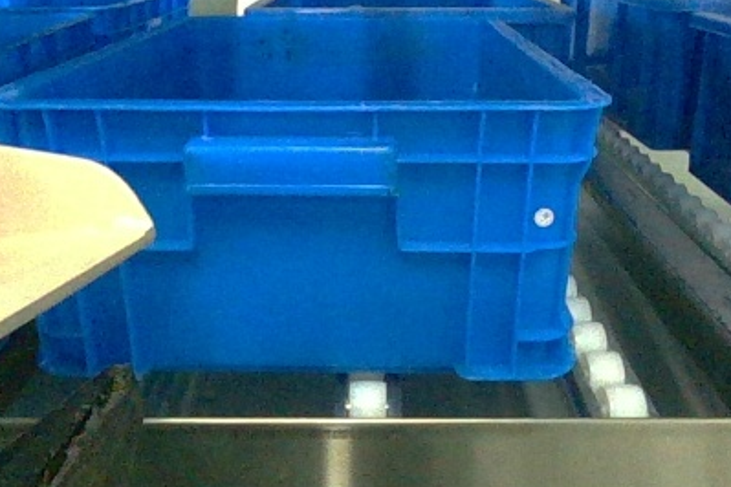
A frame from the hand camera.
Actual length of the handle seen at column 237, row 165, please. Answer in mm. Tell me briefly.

At full length, the handle seen at column 237, row 165 measures close to 102 mm.

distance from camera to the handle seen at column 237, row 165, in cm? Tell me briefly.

The handle seen at column 237, row 165 lies at roughly 36 cm from the camera.

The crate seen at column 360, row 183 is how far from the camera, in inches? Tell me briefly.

The crate seen at column 360, row 183 sits 14 in from the camera.

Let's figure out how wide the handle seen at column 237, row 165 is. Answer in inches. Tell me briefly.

Width-wise, the handle seen at column 237, row 165 comes in at 1 in.

